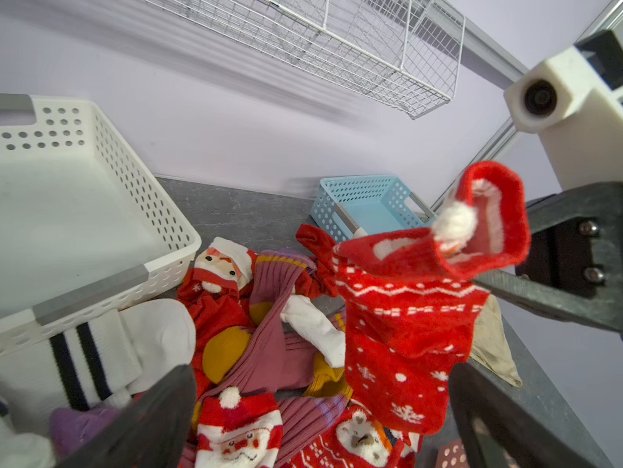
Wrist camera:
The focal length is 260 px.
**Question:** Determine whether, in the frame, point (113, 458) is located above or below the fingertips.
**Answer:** Point (113, 458) appears below the fingertips in the frame.

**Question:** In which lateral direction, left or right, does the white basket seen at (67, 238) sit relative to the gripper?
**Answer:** Left, as far as I can tell.

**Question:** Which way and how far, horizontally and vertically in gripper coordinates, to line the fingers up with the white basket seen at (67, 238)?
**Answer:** The gripper should go 30.3 cm left and 6.4 cm down.

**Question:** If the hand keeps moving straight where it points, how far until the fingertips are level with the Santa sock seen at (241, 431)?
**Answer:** Approx. 7.7 cm.

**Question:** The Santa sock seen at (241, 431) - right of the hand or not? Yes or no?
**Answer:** No.

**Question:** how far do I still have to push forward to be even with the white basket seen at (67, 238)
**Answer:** 22.0 cm ahead.

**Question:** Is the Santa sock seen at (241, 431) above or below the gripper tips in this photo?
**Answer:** In the photo, the Santa sock seen at (241, 431) is below the gripper tips.

